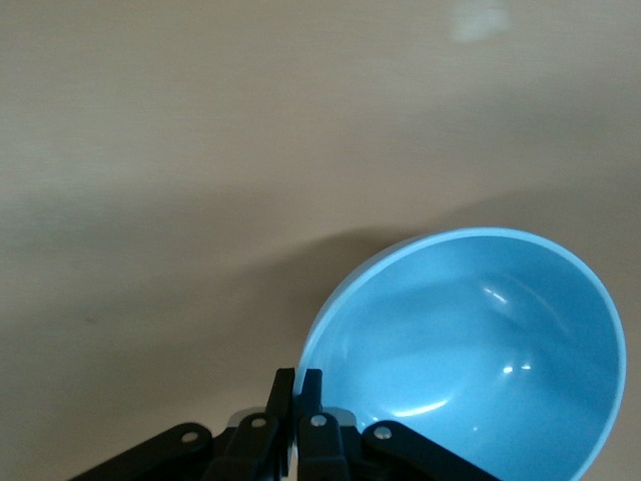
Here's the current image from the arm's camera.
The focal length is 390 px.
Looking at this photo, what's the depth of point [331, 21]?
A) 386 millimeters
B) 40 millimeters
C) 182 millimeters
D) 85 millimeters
C
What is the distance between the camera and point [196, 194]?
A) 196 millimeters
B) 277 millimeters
A
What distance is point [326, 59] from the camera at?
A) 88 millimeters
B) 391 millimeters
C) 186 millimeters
C
